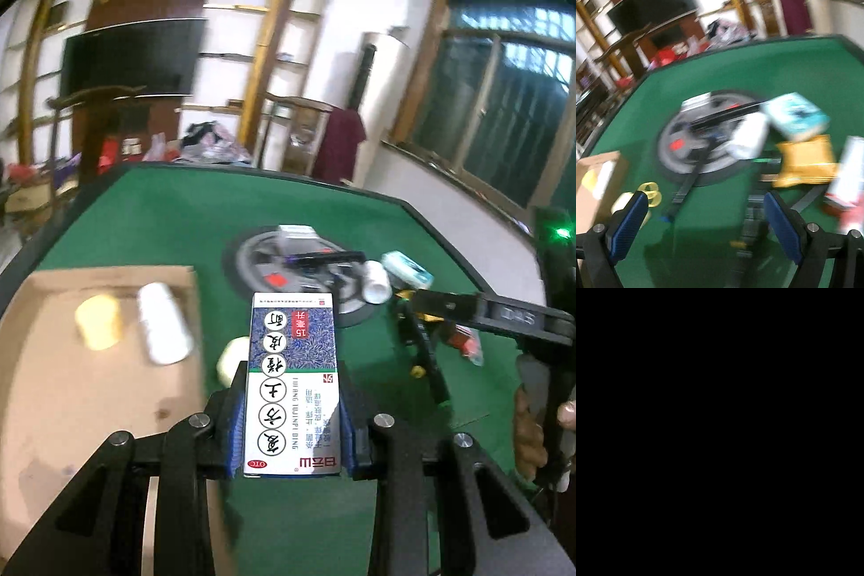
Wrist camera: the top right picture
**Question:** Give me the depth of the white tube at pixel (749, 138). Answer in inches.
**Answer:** 8.1 inches

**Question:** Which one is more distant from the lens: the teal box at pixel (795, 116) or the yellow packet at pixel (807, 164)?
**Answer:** the teal box

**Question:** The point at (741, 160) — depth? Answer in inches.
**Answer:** 8.9 inches

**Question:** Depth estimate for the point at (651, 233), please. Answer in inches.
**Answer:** 7.5 inches

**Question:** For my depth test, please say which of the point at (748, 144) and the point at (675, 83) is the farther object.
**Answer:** the point at (675, 83)

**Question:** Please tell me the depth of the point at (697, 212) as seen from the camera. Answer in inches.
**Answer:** 7.7 inches

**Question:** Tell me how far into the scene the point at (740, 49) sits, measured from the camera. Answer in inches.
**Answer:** 19.9 inches

